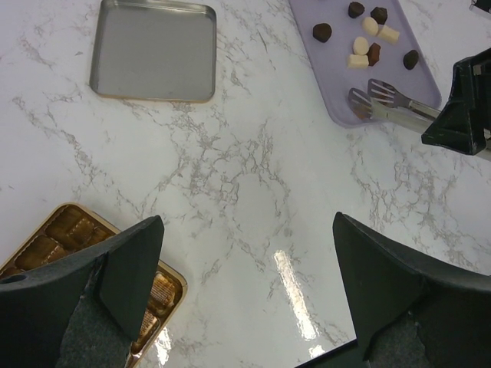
tool tip to the metal tray at 156,45: 0.442 m.
